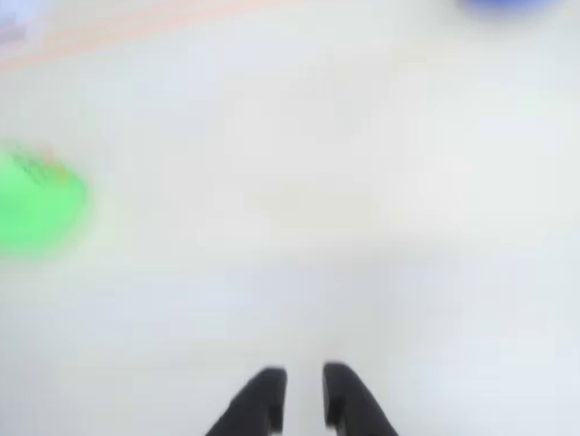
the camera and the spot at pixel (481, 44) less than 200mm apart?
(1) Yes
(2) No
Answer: 2
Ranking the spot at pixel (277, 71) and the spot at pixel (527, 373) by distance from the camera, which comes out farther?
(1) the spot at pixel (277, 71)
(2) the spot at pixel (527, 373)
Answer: 1
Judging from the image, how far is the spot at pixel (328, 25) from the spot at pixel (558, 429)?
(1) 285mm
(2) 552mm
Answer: 1
